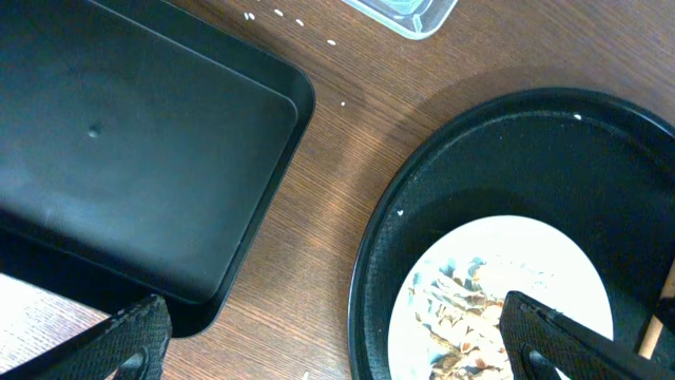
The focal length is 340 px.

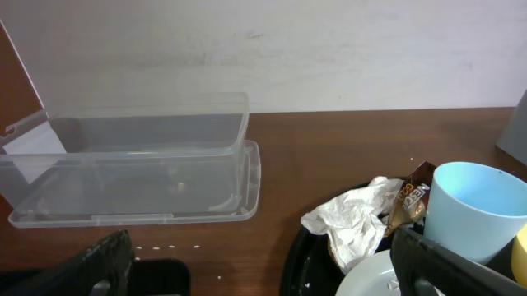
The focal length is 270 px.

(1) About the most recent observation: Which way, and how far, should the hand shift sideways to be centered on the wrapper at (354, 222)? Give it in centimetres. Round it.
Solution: right by 9
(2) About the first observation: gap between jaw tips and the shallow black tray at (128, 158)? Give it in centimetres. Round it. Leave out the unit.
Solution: 22
